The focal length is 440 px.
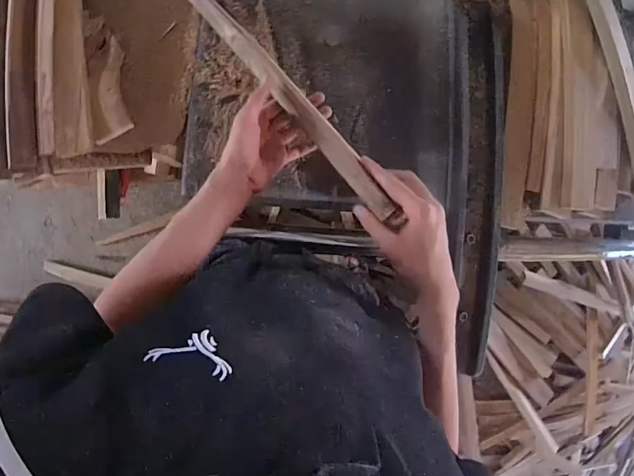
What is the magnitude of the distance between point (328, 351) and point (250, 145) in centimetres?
26.7

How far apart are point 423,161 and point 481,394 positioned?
83.5cm

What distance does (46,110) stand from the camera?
0.542m

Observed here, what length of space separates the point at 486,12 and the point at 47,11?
2.359ft

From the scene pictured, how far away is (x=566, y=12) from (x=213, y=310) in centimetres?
70.6

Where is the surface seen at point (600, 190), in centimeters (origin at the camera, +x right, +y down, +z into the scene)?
(46.8, -6.1, 61.0)

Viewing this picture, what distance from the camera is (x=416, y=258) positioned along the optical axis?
472 mm

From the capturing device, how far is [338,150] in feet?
1.702

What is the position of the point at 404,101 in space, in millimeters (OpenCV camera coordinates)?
(135, -206, 637)

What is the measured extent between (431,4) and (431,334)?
516 millimetres

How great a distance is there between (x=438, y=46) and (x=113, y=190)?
102.0 centimetres

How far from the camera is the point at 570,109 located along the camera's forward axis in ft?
1.935

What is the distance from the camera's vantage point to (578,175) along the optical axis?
1.947 ft

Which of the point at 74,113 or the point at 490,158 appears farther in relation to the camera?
the point at 490,158

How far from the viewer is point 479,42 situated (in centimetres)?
61.7

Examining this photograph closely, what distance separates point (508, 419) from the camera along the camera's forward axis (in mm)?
1074

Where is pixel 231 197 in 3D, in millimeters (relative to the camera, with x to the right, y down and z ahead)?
(-93, -43, 471)

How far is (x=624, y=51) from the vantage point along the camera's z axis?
0.557m

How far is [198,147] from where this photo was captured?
615 millimetres
